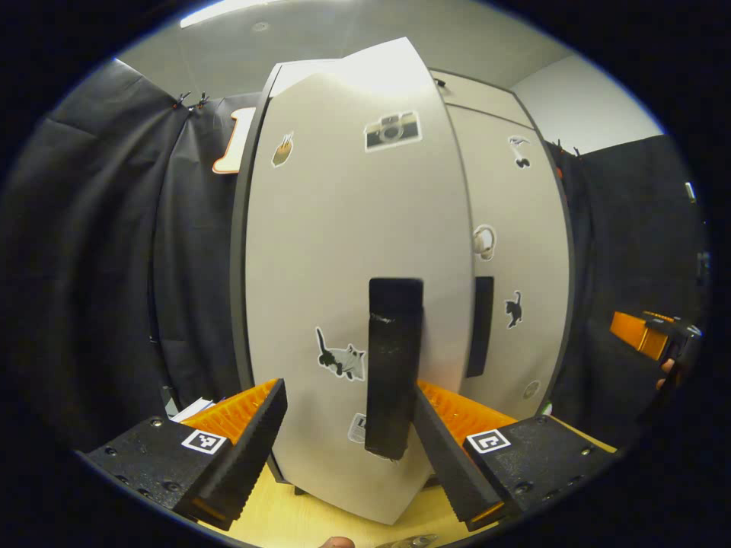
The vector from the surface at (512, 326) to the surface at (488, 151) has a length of 29.7 cm.
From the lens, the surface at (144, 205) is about 42.3 cm away.
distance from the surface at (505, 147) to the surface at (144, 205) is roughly 82.8 cm
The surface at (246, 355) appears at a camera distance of 24.2 cm.
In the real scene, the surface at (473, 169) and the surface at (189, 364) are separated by 84.4 cm, point to point.
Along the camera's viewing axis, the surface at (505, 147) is 29.8 cm out.
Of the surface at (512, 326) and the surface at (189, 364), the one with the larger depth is the surface at (189, 364).
